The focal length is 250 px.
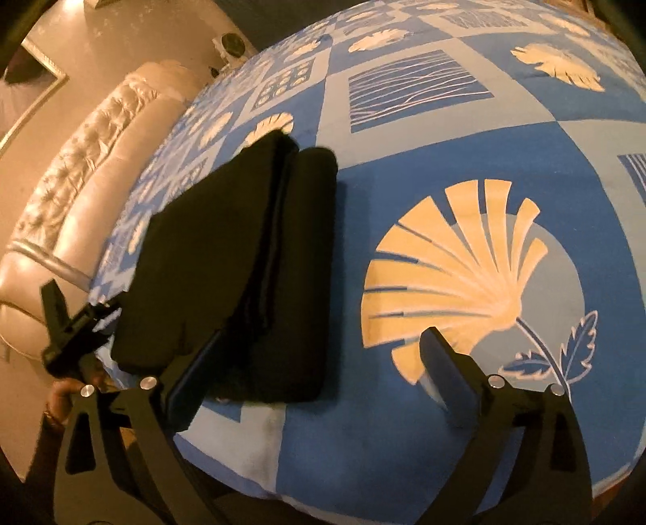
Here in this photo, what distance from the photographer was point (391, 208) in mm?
160

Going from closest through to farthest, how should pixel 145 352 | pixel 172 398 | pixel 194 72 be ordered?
pixel 172 398 → pixel 145 352 → pixel 194 72

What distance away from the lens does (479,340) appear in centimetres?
10.0

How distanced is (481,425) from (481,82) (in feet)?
0.91

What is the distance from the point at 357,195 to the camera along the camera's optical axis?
181mm

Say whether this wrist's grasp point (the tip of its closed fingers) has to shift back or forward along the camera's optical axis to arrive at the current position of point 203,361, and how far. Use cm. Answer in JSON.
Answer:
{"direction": "back", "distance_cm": 4.3}

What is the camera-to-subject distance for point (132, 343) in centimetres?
18.0

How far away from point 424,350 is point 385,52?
41.8 centimetres

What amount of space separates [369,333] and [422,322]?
0.03 m

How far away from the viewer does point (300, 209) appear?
0.14m

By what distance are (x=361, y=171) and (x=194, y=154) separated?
52.5cm

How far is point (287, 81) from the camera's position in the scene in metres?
0.43

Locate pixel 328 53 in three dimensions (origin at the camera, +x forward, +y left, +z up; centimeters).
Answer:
(41.4, -0.9, 46.6)

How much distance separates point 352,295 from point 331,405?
0.07m

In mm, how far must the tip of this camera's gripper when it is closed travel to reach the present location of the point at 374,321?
28

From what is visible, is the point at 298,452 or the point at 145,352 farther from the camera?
the point at 145,352

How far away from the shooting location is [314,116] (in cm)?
27.7

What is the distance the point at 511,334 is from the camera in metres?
0.09

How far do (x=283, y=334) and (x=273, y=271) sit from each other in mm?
34

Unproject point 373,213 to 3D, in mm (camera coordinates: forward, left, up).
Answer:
(167, -34, 33)

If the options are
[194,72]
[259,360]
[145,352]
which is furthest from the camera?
[194,72]

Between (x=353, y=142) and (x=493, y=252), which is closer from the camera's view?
(x=493, y=252)

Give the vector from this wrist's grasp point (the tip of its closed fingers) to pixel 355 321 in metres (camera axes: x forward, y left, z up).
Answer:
(0.011, -0.017, 0.002)

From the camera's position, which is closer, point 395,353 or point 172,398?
point 172,398

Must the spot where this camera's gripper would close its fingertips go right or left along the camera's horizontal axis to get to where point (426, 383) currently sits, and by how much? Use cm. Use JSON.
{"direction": "right", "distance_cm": 5.0}

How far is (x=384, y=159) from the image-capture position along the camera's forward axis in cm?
18.3

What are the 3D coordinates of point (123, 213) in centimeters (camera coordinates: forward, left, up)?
(86.5, 93.3, 22.1)
